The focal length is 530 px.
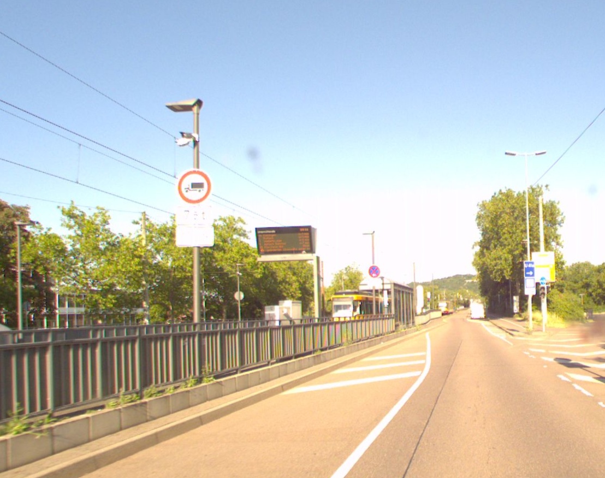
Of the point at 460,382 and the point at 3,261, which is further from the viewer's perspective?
the point at 3,261

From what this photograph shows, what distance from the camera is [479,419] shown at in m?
7.03

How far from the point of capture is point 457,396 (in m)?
9.32

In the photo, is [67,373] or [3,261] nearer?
[67,373]

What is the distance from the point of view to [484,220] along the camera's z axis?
227 ft

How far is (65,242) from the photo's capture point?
1996 inches

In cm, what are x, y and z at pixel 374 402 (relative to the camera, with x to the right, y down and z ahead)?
(127, 285, 922)

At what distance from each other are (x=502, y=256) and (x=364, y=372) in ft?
154

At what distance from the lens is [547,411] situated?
729 cm

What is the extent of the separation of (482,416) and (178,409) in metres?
4.38

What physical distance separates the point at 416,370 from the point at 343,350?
3.47m

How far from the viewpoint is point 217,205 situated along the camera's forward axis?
978 cm

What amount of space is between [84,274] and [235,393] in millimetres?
40462

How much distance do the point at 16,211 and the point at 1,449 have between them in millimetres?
47725

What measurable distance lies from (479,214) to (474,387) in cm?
6557

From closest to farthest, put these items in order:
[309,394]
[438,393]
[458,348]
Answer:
[438,393] < [309,394] < [458,348]

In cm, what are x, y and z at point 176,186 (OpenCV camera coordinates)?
(-189, -81, 1001)

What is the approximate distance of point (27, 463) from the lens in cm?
582

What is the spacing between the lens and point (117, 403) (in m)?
7.26

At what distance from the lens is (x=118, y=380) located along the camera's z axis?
24.1ft

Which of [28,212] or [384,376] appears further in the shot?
[28,212]

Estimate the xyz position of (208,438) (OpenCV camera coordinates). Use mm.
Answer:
(-1117, 2533, 7191)

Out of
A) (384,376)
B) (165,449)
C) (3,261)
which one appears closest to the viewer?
(165,449)
